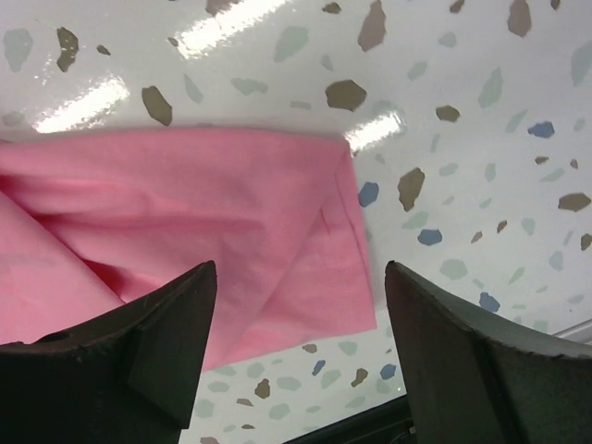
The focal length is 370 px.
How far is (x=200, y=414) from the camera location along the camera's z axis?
0.281 metres

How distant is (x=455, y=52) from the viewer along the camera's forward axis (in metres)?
0.185

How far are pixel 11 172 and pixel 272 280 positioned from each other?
139 millimetres

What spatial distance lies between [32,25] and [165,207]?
0.103 metres

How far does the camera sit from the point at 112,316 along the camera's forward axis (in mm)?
89

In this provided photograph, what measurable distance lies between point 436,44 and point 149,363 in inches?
7.45

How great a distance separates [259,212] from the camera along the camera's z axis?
212mm

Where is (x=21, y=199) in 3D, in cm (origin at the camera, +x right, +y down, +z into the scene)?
(-13.9, -1.4, 17.8)

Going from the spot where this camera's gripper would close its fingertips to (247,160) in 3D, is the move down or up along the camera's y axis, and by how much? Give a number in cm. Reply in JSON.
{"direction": "up", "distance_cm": 5.4}

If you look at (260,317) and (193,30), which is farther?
(260,317)

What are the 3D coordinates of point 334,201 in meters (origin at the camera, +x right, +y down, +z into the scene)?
(0.018, -0.015, 0.210)

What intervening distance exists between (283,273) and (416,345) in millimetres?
112

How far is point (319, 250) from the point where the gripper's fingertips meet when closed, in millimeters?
73

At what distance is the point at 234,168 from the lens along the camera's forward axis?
0.200 metres

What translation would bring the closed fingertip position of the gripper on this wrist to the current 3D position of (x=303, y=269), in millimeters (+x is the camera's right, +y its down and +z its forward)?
(2, 8, 78)

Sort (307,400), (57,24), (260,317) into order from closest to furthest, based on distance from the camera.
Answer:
(57,24) < (260,317) < (307,400)

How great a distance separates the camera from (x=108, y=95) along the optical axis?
183mm

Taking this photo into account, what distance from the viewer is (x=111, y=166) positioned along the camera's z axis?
185 mm

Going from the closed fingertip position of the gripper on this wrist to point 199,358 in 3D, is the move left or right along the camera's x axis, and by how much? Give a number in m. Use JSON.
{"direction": "left", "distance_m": 0.034}

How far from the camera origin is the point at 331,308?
239mm

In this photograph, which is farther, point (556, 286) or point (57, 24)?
point (556, 286)

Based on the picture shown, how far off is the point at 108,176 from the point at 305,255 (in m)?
0.116

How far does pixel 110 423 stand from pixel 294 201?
14.9 centimetres

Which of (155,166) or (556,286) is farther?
(556,286)

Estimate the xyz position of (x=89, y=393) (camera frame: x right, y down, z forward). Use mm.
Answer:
(-36, 28, 61)

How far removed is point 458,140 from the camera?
204mm

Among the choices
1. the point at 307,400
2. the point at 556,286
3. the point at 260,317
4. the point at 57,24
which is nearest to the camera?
the point at 57,24
